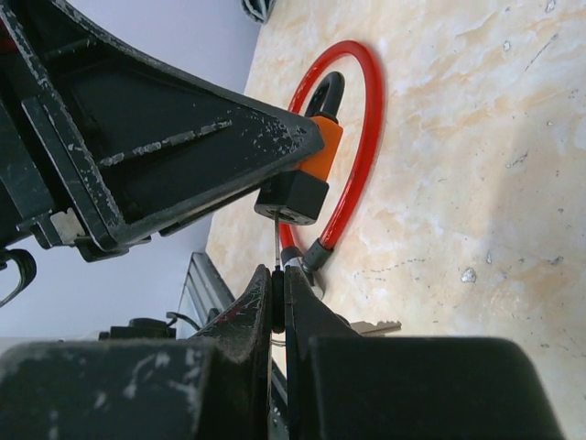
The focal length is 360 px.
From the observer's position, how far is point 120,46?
11.4 centimetres

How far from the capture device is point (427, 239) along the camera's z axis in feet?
0.735

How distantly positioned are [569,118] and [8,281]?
0.777 m

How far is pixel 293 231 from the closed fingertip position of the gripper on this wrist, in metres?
0.227

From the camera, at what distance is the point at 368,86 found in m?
0.289

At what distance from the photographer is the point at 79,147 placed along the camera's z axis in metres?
0.105

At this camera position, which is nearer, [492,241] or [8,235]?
[8,235]

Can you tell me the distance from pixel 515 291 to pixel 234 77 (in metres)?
0.626

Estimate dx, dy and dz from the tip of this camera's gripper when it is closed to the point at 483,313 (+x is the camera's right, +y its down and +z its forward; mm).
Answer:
(102, 27, 35)

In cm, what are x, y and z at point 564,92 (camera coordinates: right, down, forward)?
(12.9, -6.2, 16.8)

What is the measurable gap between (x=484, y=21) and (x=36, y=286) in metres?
0.744

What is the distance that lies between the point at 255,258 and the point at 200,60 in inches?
15.89

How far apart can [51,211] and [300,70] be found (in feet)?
1.253

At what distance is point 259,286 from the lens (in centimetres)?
11.5

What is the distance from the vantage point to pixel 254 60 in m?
0.603

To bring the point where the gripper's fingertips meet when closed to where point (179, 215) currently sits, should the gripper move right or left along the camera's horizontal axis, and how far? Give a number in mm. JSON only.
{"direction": "left", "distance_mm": 33}

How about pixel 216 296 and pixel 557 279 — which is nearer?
pixel 557 279

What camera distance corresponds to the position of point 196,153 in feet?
0.414

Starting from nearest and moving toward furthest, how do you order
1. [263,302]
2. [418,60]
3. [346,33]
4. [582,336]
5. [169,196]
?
[263,302] < [169,196] < [582,336] < [418,60] < [346,33]

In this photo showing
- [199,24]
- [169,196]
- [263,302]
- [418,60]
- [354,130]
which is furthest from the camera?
[199,24]

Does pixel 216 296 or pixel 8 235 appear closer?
pixel 8 235

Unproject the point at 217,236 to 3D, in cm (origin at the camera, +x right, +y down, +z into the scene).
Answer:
(-12.9, 2.4, 61.4)

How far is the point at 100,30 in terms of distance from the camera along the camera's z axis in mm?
112

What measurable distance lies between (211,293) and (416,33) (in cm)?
47.2

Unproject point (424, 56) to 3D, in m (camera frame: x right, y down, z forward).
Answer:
(0.094, -0.118, 0.253)

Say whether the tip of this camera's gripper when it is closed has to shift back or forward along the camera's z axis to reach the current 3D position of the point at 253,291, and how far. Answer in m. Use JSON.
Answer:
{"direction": "back", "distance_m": 0.039}

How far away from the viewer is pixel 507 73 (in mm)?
195
